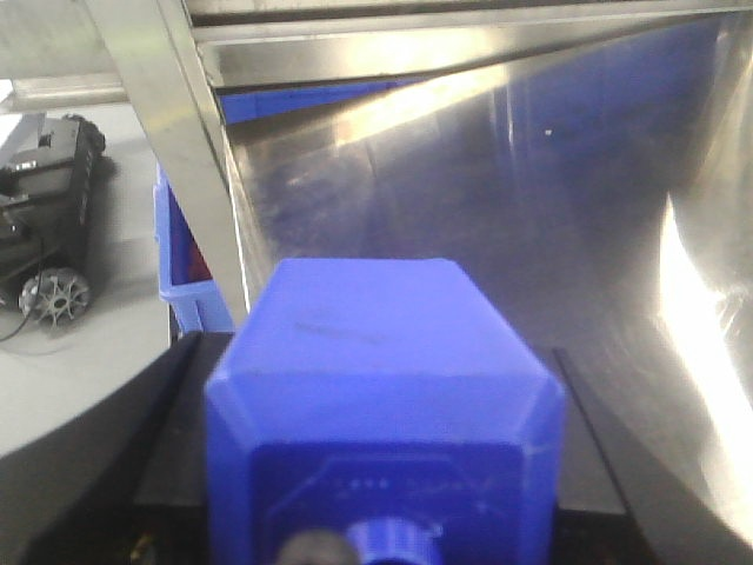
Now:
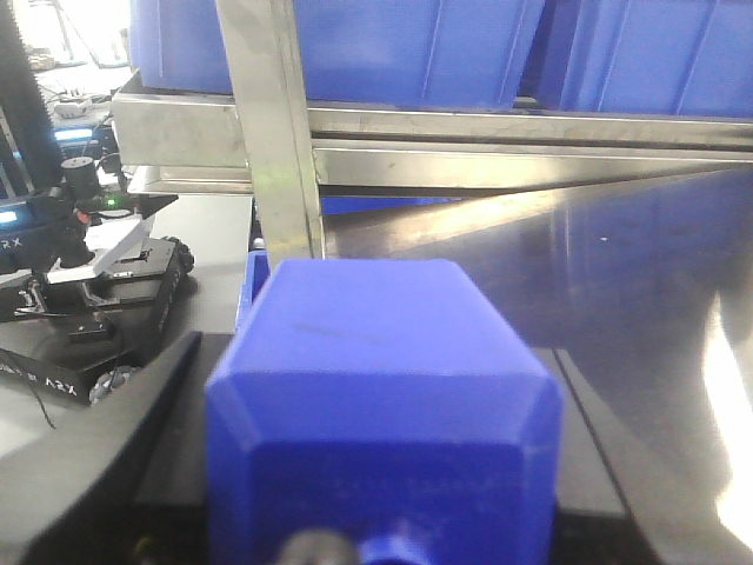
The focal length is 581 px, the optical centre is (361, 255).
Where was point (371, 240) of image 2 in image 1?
[288, 154]
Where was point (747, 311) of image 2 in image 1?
[702, 215]
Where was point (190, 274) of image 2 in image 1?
[103, 155]
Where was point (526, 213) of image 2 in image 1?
[461, 104]
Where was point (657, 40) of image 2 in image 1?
out of view
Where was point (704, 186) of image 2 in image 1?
[656, 49]
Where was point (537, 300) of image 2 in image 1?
[476, 224]
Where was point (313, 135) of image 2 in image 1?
[194, 23]
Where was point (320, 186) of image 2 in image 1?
[214, 88]
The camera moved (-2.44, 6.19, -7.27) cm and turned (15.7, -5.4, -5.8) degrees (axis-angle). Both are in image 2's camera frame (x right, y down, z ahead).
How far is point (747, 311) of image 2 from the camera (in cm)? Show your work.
Match in image 1: (702, 215)
Lens distortion: small
Corrected for the turn = (702, 215) rotated by (-15.7, 5.4, 5.8) degrees = (786, 420)
Parallax in y = 420 - 311 = 109 px
Pixels from centre = 420 - 255 = 165 px
Depth = (focal length × move down - pixels from centre × move ahead) / parallax = (581 × 6.19 - 165 × (-7.27)) / 109 = (3596.39 - (-1199.55)) / 109 = 4795.94 / 109 = 44.0 cm
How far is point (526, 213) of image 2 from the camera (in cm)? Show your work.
Match in image 1: (461, 104)
Lens distortion: small
Corrected for the turn = (461, 104) rotated by (-15.7, 5.4, 5.8) degrees = (522, 278)
Parallax in y = 278 - 213 = 65 px
Pixels from centre = 278 - 255 = 23 px
Depth = (focal length × move down - pixels from centre × move ahead) / parallax = (581 × 6.19 - 23 × (-7.27)) / 65 = (3596.39 - (-167.21)) / 65 = 3763.6 / 65 = 57.9 cm
